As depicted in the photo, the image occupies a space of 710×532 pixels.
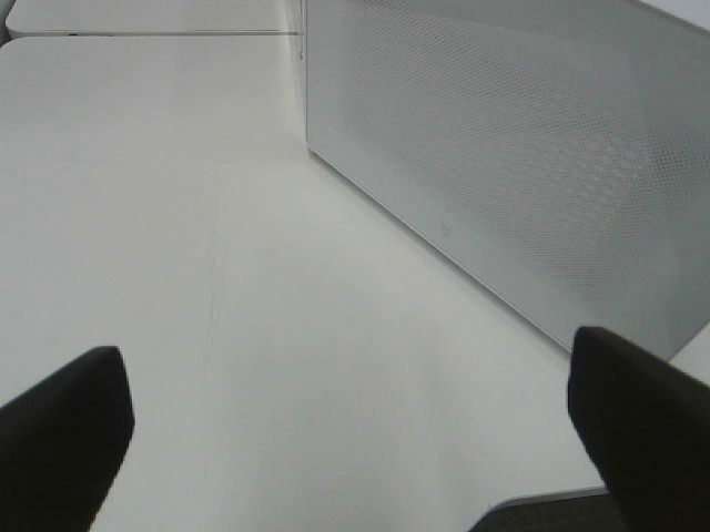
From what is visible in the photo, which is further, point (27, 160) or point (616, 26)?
point (27, 160)

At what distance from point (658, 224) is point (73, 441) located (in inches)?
11.44

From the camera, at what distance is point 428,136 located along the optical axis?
1.300 ft

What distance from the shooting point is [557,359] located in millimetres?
401

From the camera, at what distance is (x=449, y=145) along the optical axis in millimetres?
385

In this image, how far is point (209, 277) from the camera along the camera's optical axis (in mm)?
432

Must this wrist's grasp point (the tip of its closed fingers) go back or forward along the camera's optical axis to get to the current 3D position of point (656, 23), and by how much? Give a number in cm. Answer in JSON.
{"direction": "forward", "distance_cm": 12.7}

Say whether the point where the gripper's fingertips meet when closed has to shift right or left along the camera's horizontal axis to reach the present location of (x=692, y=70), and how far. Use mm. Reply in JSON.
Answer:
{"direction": "right", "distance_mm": 151}

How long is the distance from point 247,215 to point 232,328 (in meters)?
0.115

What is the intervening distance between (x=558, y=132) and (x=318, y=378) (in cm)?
22.1

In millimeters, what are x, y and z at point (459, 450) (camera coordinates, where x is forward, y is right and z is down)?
(352, 68, 134)

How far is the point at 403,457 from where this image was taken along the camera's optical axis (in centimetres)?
34.7

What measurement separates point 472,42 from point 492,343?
0.211 m

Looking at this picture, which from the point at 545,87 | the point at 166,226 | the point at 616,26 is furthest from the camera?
the point at 166,226

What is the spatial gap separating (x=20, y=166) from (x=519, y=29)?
1.460 feet

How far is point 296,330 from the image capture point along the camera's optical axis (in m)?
0.404

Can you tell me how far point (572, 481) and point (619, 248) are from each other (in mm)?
148

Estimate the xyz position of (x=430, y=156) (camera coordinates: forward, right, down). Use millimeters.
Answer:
(406, 58, -63)

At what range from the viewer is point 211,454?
0.341m

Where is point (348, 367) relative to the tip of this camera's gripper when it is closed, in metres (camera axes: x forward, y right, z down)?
(0.266, -0.003, 0.057)

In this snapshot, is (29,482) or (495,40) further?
(495,40)

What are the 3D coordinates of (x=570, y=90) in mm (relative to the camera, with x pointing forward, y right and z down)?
(295, 116, -81)

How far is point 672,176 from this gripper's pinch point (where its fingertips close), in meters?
0.230

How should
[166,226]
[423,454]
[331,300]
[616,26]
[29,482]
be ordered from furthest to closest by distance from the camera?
[166,226], [331,300], [423,454], [616,26], [29,482]

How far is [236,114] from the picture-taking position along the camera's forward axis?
572 millimetres

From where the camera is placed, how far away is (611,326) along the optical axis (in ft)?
1.152

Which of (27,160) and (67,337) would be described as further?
(27,160)
